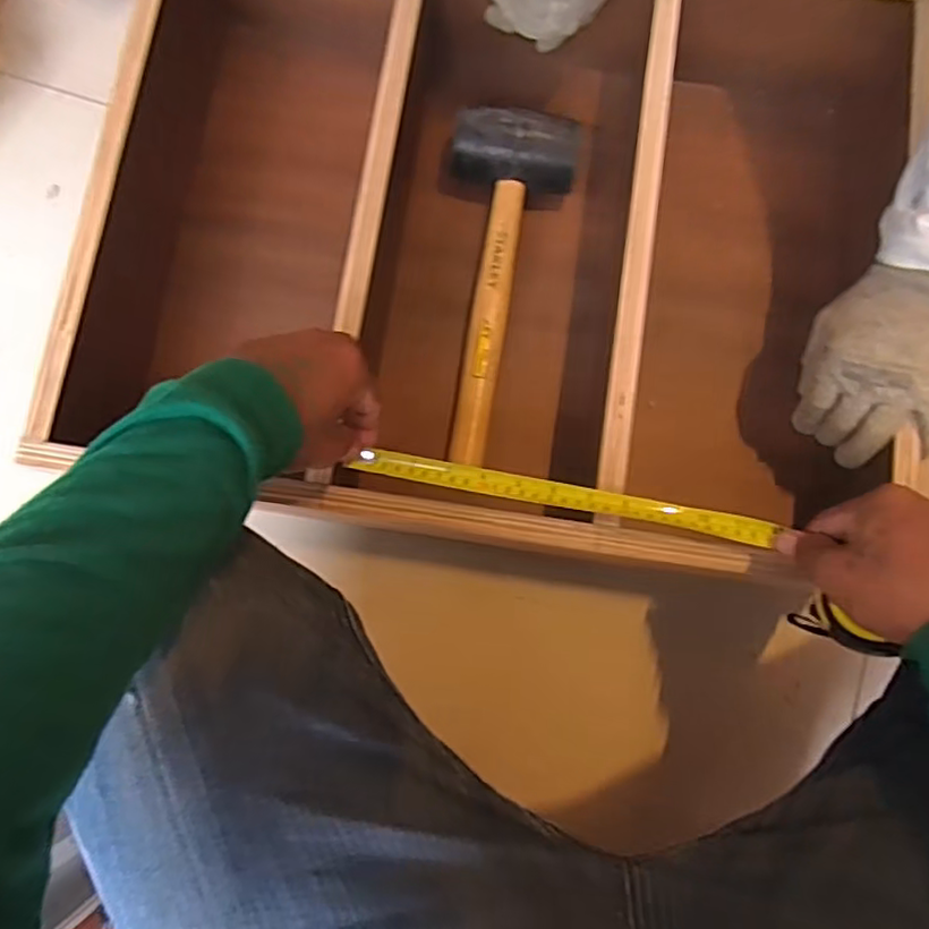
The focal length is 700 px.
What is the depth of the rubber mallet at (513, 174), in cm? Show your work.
Opposite edges: (538, 112), (450, 462)
Physical size ≈ 31.9 cm
Size in the image = √((538 − 450)² + (462 − 112)²) = 361 px
Depth = focal length × physical size / size in the image = 700 × 31.9 / 361 = 61.9 cm
